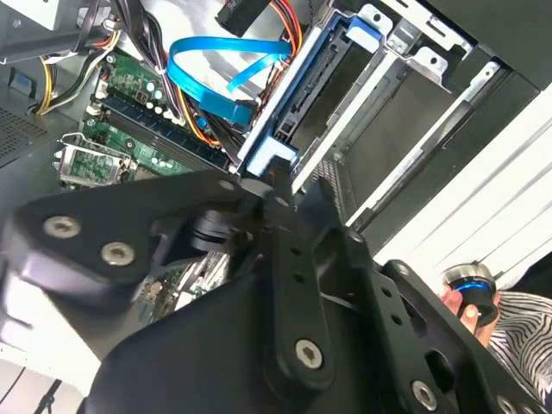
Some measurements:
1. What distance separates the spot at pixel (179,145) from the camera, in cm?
It's about 33.3 centimeters away.
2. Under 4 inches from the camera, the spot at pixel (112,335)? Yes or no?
Yes.
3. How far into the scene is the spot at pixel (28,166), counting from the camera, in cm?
I'd estimate 30.9 centimeters.
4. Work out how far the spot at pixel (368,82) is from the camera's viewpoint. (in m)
Approximately 0.181 meters.
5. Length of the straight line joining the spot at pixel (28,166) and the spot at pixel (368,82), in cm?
My estimate is 30.4 centimeters.
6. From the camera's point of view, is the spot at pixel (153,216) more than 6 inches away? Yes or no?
No.
